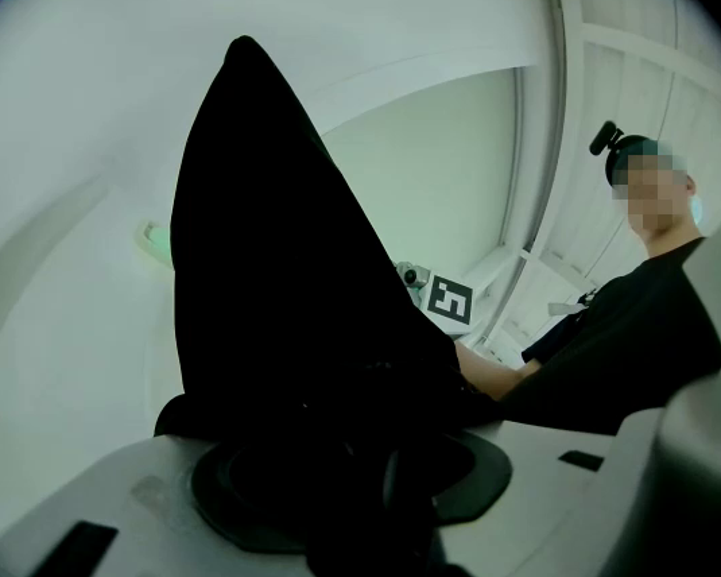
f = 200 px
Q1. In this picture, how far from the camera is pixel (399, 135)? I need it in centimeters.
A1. 67.7 cm

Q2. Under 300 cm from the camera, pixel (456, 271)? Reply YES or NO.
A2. YES

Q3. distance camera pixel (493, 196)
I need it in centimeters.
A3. 132.0 cm

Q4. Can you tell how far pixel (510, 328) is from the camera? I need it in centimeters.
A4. 312.9 cm

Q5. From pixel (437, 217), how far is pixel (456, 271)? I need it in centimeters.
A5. 76.6 cm

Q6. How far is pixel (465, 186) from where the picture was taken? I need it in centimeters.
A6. 107.4 cm

